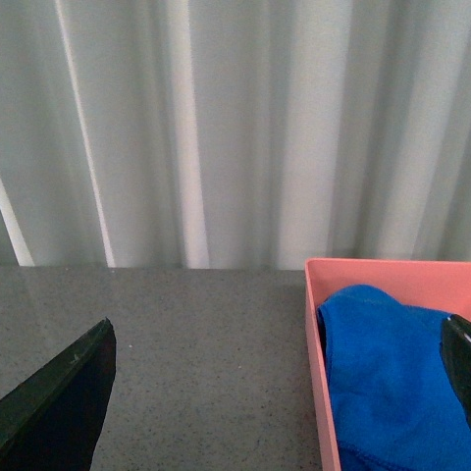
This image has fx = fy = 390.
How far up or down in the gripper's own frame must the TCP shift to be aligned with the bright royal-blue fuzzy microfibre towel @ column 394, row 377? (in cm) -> down 22.1cm
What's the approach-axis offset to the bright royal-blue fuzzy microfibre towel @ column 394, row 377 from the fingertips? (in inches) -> 6.8in
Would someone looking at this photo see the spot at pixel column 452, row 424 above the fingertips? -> no
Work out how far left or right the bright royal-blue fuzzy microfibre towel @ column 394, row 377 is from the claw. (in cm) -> right 13.7cm
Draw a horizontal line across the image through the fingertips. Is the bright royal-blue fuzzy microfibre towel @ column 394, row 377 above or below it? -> below
